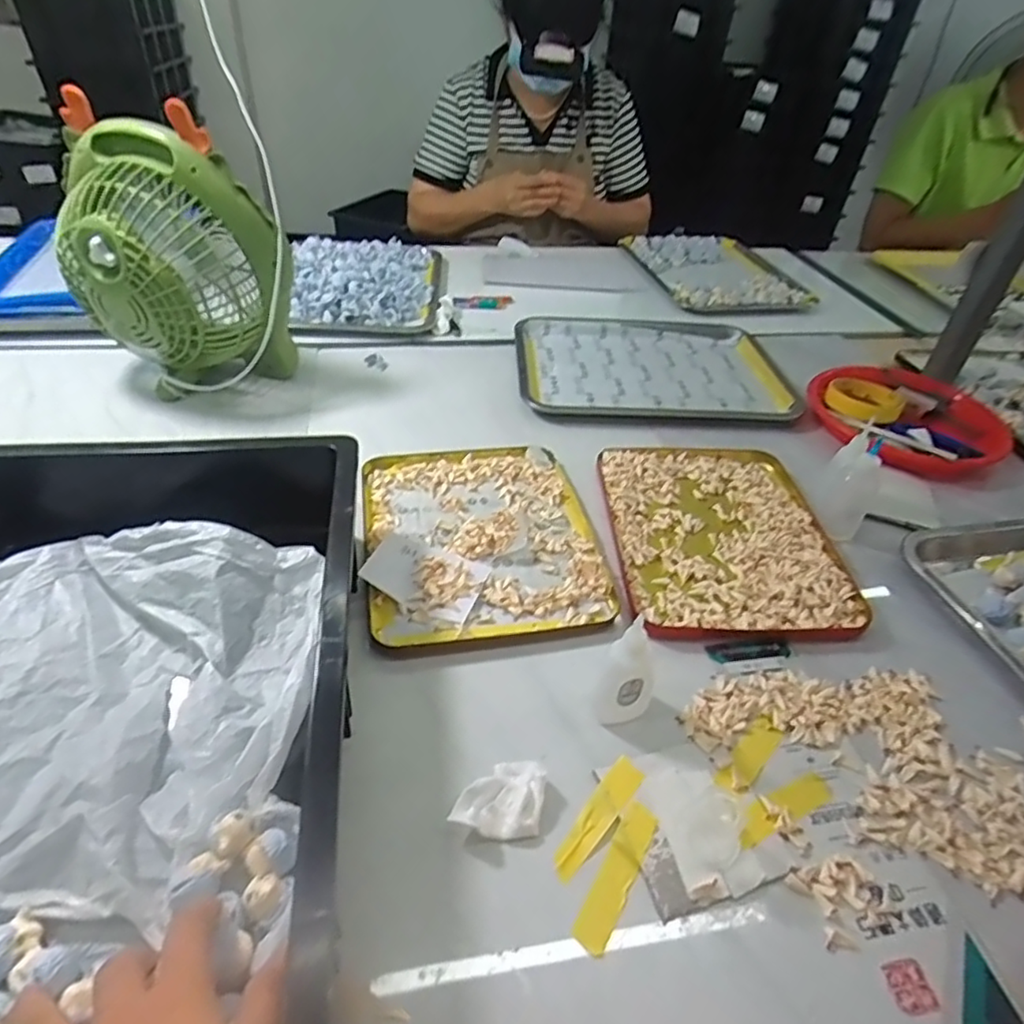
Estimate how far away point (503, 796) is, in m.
0.37
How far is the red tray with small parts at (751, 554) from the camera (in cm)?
57.8
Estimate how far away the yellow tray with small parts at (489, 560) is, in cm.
55.8
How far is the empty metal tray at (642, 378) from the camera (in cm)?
82.1
